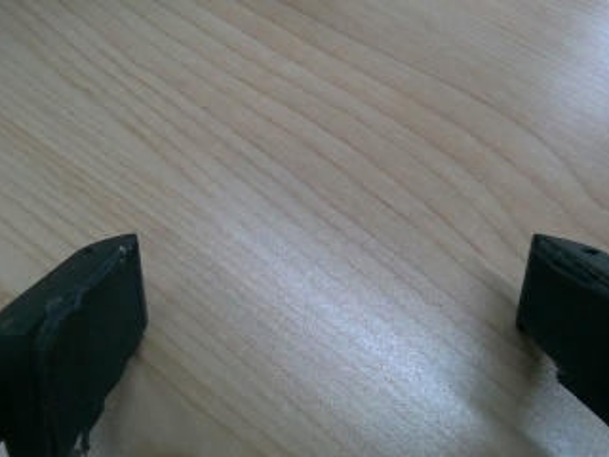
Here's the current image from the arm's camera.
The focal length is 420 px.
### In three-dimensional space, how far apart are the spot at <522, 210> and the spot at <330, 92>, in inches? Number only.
2.6

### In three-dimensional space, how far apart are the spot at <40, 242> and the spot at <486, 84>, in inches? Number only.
5.6

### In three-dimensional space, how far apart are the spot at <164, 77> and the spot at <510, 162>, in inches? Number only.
4.4

